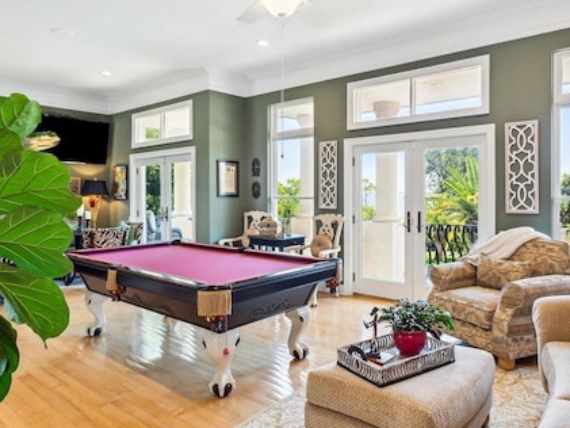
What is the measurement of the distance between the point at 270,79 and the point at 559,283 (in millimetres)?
4795

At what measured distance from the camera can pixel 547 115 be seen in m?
3.86

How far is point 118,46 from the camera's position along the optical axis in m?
5.51

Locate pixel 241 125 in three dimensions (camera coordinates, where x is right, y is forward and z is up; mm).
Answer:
(-665, 6842, 1410)

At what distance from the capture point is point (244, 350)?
144 inches

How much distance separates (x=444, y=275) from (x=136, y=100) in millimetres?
6450

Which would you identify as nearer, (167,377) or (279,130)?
(167,377)

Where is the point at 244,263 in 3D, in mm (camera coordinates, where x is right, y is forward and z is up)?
(-313, 3518, -393)

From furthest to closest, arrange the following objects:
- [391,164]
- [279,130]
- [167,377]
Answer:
[279,130] > [391,164] > [167,377]

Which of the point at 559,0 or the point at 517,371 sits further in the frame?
the point at 559,0

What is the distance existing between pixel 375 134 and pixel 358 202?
0.89m

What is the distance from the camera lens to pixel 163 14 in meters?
4.42

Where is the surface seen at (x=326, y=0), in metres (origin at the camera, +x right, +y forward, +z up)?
(0.40, 3.90, 1.99)

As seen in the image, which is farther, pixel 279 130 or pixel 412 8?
pixel 279 130

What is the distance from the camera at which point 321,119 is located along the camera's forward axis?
5795mm

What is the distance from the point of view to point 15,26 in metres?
4.93

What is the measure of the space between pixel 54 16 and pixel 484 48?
4483 millimetres

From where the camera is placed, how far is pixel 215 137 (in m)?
6.52

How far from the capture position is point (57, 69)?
262 inches

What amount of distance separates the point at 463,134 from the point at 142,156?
5607mm

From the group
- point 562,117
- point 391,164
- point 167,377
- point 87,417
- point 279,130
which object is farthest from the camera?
point 279,130

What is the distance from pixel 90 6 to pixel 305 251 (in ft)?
11.9

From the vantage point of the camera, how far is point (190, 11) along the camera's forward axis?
4319 millimetres
